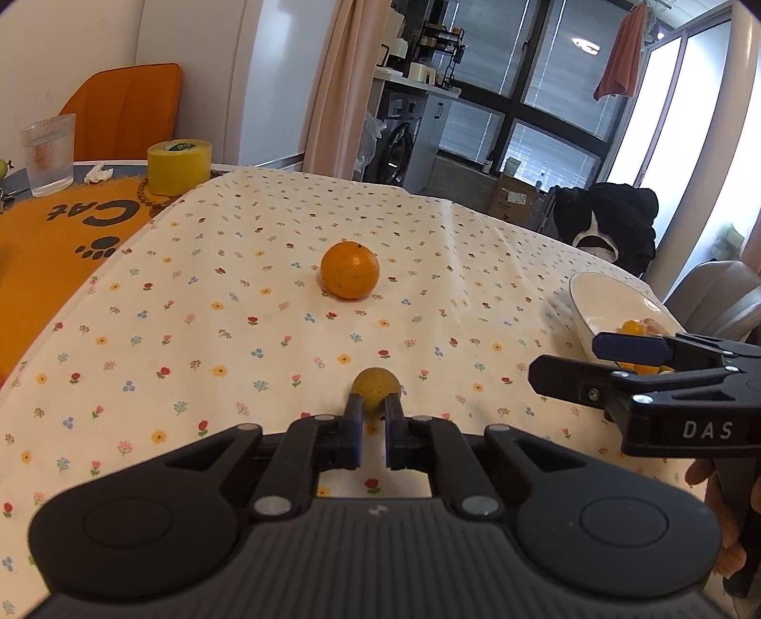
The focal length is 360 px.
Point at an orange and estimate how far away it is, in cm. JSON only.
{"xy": [350, 269], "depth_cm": 23.8}
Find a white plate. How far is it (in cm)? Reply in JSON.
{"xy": [603, 304], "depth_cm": 31.9}
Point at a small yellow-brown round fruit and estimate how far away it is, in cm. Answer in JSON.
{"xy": [374, 383], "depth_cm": 16.2}
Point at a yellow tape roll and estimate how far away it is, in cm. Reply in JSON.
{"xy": [178, 164], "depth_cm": 31.5}
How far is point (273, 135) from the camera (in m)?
0.88
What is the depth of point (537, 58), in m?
1.91
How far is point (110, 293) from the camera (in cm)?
19.0
